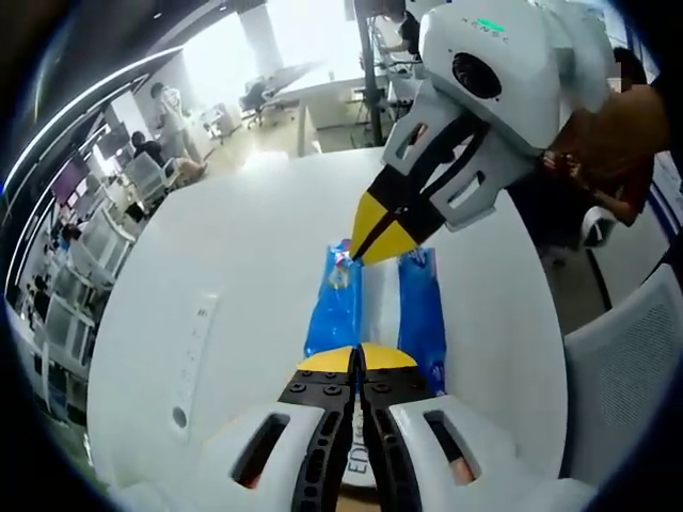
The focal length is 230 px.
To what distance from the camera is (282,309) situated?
1.066 feet

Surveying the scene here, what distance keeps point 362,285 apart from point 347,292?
0.012m

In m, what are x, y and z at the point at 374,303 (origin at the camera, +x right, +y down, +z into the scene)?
(0.015, 0.037, 0.146)

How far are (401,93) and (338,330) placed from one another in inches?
27.20

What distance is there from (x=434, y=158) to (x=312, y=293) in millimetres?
270

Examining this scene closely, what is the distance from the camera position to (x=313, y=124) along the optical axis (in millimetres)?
2476

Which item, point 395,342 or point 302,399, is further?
point 395,342

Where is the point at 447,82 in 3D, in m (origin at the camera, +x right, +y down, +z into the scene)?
(0.046, -0.078, 0.079)

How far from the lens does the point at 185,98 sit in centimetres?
283.5

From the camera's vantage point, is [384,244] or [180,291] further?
[180,291]

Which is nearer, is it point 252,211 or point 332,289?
point 332,289

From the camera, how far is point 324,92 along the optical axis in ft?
5.279

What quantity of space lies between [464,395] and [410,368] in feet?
0.701

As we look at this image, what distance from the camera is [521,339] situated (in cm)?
22.7

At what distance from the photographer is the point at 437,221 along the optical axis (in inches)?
4.78

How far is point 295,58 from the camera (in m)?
3.086

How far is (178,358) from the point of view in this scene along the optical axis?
285 mm

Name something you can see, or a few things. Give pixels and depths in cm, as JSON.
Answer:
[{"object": "white table", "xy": [235, 277], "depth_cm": 37.9}, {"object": "blue soft pack", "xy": [425, 320], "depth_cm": 13.6}]
